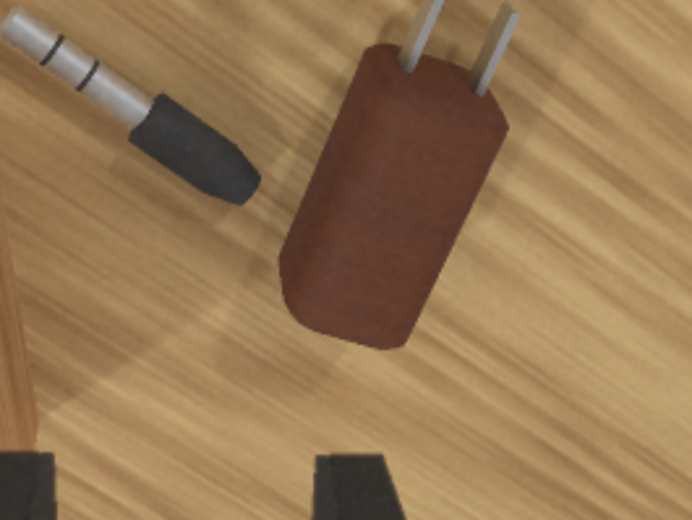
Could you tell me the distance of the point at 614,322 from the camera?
0.255 m

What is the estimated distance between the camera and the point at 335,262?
0.211 m

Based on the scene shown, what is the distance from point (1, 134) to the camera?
22.0cm

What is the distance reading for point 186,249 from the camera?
23.6cm

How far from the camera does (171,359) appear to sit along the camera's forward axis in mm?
248

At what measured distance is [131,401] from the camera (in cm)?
25.2

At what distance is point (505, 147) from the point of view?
233mm
